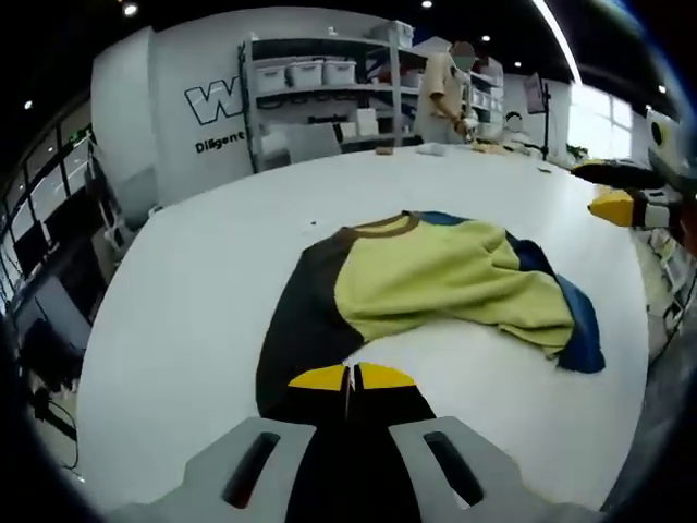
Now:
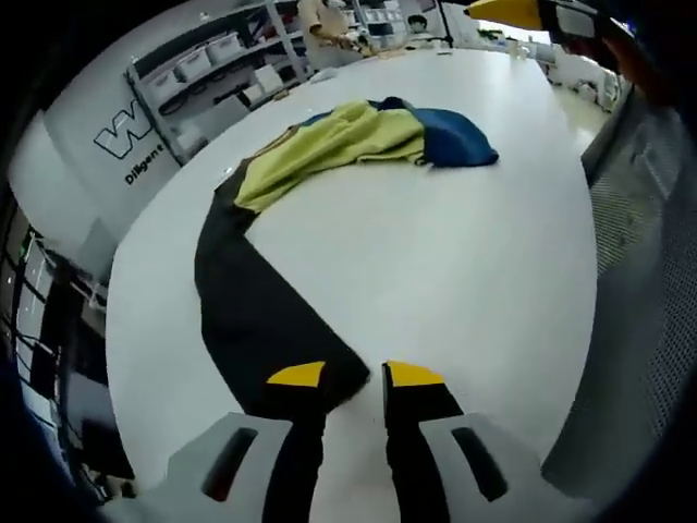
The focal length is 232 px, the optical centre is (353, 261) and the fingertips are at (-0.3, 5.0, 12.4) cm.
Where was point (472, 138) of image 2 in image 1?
[592, 338]
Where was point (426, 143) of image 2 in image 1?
[570, 341]
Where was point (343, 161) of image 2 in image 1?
[481, 320]
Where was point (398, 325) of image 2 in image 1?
out of view
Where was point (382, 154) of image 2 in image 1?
[523, 331]
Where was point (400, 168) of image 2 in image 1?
[532, 355]
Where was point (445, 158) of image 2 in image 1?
[573, 361]
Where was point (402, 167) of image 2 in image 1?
[534, 355]
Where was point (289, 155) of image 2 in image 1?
[420, 274]
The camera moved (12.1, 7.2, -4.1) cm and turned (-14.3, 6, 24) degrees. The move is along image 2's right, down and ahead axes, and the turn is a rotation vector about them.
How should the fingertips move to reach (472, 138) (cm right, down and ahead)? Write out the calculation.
In image 1: (592, 338)
Lens distortion: too large to triangulate
Depth by eye ≈ 20.7 cm
Right of the camera ≈ 13.1 cm
Down from the camera ≈ -13.6 cm
From the fingertips = (right, down, depth) - fingertips = (13.1, -13.6, 20.7) - (-0.3, 5.0, 12.4) = (13.4, -18.6, 8.3) cm
Between the fingers? no
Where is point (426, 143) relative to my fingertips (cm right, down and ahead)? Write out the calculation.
In image 1: (570, 341)
Lens distortion: too large to triangulate
Depth by eye ≈ 20.1 cm
Right of the camera ≈ 7.2 cm
Down from the camera ≈ -11.7 cm
From the fingertips = (right, down, depth) - fingertips = (7.2, -11.7, 20.1) - (-0.3, 5.0, 12.4) = (7.5, -16.7, 7.7) cm
Between the fingers? no
